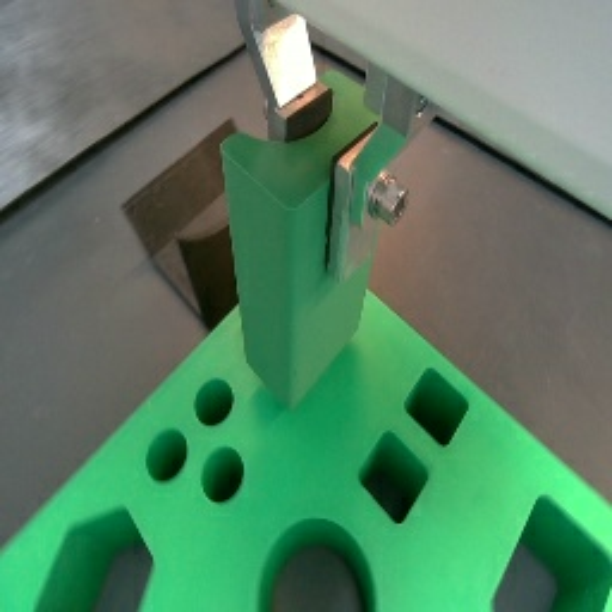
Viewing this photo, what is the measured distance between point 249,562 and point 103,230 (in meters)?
0.275

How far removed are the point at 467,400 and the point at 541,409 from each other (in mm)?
86

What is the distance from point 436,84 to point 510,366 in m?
0.239

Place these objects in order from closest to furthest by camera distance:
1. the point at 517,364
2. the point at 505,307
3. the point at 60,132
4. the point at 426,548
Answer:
the point at 426,548 → the point at 517,364 → the point at 505,307 → the point at 60,132

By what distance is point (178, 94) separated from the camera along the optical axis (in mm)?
442

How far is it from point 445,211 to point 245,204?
257mm

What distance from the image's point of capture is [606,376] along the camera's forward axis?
0.843ft

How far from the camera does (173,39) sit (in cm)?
43.1

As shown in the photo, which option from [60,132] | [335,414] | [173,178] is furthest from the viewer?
[60,132]

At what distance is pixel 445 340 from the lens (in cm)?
27.6

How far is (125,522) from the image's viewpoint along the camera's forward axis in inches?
7.74

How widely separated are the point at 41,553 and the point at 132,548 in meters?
0.053

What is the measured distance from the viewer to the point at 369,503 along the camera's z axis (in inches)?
7.11

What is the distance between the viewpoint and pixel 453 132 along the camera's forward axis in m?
0.386

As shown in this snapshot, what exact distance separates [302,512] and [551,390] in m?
0.189

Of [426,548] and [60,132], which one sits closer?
[426,548]

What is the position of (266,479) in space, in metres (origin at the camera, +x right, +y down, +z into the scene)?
(-0.016, 0.064, 0.188)

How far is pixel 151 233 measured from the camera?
1.039 feet

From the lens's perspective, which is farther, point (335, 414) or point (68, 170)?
point (68, 170)

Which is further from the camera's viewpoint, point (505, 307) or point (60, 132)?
point (60, 132)

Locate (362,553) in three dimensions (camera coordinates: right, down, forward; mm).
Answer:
(29, 86, 173)

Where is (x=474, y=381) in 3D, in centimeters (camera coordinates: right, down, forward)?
(12.3, 3.8, 26.0)

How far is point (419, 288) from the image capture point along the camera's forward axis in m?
0.298
